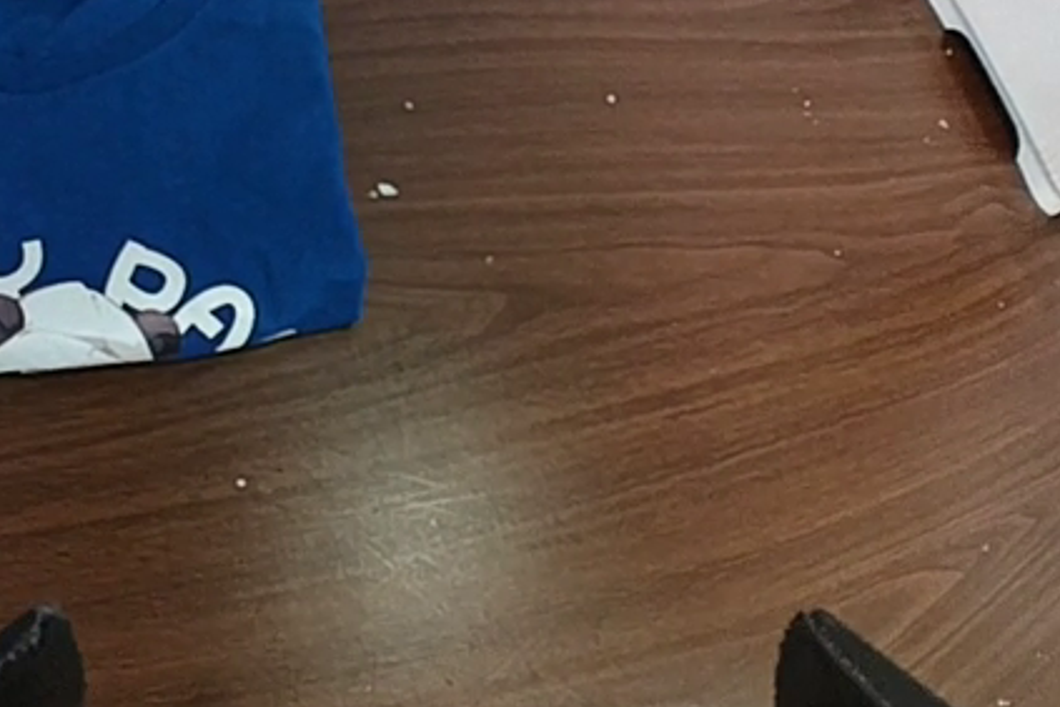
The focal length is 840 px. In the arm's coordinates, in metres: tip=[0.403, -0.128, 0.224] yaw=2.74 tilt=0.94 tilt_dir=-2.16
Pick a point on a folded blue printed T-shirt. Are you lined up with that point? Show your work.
Folded blue printed T-shirt: at (38, 146)
Spot straight below the gripper: (278, 649)
Gap right in the picture ≈ -0.113 m
Gap up in the picture ≈ 0.179 m
Picture right, in the arm's axes = (cos(yaw), sin(yaw)) = (cos(2.74), sin(2.74)) = (-0.920, 0.391)
Picture up, in the arm's axes = (-sin(yaw), cos(yaw)) = (-0.391, -0.920)
Move = gap right · picture right + gap up · picture up = -0.113 · (-0.920, 0.391) + 0.179 · (-0.391, -0.920) = (0.034, -0.209) m
Target = tip + move = (0.403, -0.128) + (0.034, -0.209) = (0.437, -0.337) m
Distance to move = √(0.034² + (-0.209)²) = 0.212 m
Lined up (within 0.02 m)? 0.212 ≥ 0.02, so no
